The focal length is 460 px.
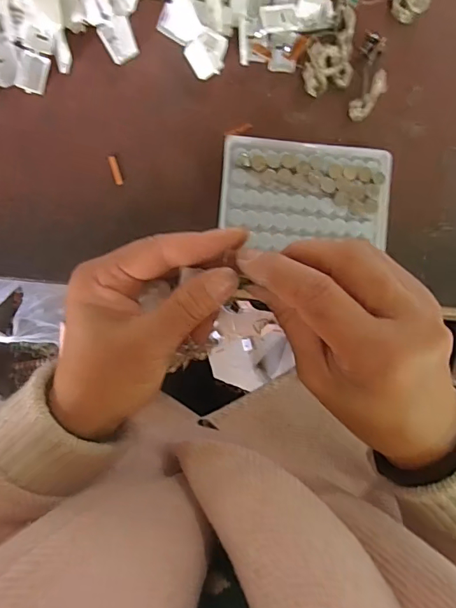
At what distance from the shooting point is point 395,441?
22.9 cm

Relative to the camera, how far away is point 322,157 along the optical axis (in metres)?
0.366

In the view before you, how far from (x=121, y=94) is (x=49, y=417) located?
0.248 metres

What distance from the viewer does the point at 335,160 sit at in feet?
1.204

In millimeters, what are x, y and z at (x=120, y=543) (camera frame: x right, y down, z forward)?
(-53, 118, 226)

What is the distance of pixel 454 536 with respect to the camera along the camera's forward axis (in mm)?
262

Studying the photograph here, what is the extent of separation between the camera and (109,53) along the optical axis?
34.8 centimetres

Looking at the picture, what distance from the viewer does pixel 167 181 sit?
352mm

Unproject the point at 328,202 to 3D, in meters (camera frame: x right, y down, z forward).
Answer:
(0.077, -0.079, 0.364)

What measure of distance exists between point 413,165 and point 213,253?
0.730 feet

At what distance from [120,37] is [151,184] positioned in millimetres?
106

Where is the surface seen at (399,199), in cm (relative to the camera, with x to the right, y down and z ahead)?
(13.4, -8.2, 37.1)

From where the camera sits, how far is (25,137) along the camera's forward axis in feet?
1.122

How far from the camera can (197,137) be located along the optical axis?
1.148 feet

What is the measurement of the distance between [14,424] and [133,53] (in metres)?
0.276

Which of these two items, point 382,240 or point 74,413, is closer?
point 74,413

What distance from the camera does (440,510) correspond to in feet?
0.821

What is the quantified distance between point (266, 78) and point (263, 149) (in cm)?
5.8

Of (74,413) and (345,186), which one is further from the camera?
(345,186)

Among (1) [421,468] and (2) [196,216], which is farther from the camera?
(2) [196,216]

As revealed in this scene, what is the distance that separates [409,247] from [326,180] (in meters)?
0.084
